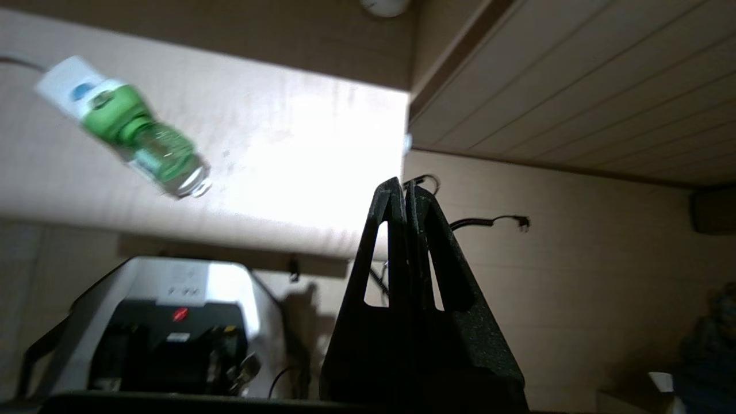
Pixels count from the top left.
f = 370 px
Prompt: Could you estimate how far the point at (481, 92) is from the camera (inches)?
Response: 34.8 in

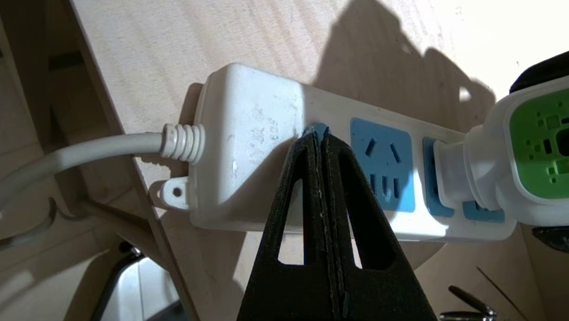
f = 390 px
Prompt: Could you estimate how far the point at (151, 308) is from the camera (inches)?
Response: 25.7 in

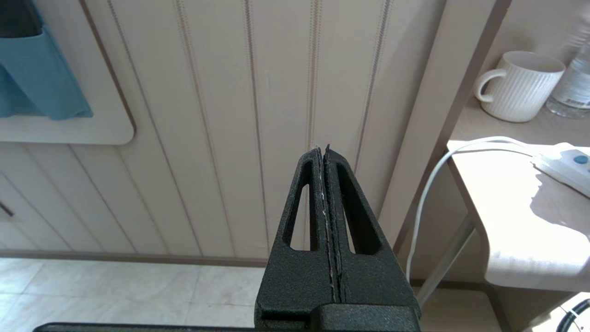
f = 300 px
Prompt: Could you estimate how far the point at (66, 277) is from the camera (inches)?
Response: 40.7 in

